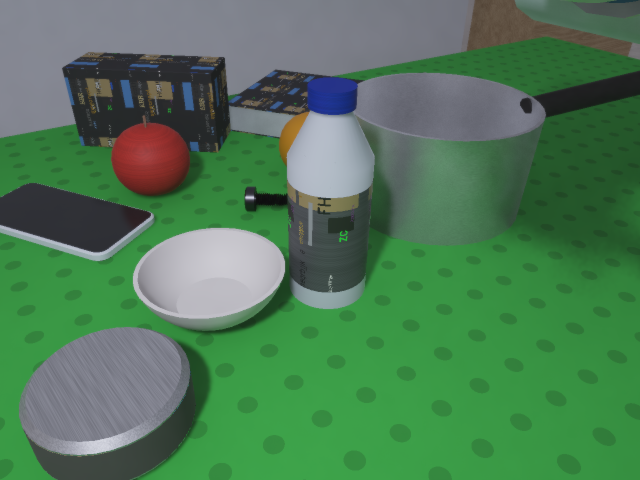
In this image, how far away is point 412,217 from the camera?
1.440ft

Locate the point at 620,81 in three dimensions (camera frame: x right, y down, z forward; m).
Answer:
(0.269, -0.142, 0.478)

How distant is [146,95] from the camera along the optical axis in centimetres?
56.4

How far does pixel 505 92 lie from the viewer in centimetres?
50.4

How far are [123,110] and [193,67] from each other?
0.090m

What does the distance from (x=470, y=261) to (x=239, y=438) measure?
234 millimetres

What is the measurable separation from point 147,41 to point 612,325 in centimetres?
80.5

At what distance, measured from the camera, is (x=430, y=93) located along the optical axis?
1.780 feet

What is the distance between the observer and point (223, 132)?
61.1 cm

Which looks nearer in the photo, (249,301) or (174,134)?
(249,301)

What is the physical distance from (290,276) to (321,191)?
0.086 m

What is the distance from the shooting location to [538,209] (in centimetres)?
50.1

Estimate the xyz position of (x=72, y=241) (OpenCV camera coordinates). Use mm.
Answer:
(-200, 1, 432)

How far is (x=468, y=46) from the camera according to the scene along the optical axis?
2.646 metres

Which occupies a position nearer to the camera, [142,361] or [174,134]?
[142,361]

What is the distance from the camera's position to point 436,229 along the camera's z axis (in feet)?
1.444

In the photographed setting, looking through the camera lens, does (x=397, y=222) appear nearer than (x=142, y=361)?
No
